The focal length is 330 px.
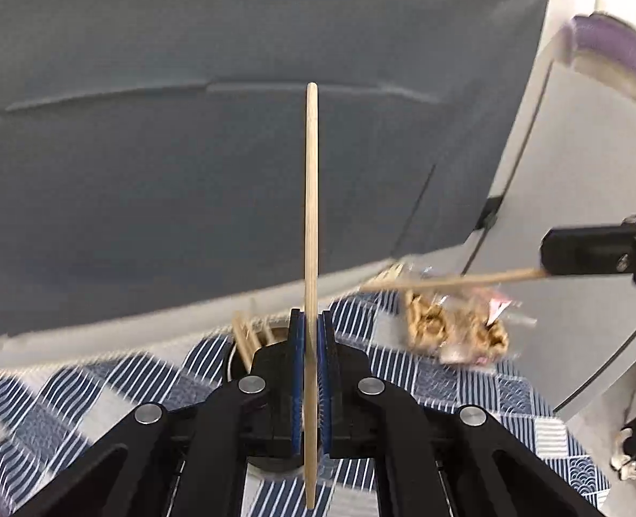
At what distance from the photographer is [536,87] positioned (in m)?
0.52

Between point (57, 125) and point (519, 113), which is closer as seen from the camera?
point (57, 125)

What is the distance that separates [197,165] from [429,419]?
0.33 metres

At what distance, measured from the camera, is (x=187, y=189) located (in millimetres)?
338

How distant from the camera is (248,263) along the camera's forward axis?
458 millimetres

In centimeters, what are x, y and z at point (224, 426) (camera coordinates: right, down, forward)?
(-2.0, 3.8, 6.5)

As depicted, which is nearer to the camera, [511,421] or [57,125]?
[57,125]

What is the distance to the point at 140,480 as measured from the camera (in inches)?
1.87

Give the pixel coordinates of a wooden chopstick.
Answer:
(312,222)

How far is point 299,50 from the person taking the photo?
29.1 cm

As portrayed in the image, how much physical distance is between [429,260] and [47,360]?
2.401ft

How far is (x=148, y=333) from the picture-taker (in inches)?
16.18

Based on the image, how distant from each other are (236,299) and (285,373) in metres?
0.42

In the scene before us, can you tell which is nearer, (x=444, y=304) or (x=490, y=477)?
(x=490, y=477)

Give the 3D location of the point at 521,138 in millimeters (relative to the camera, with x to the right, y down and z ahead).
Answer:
(461, -260, 606)

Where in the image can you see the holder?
(231, 362)

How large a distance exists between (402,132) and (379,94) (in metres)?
0.08

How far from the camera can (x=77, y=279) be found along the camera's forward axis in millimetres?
333

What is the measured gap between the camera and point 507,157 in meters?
0.62
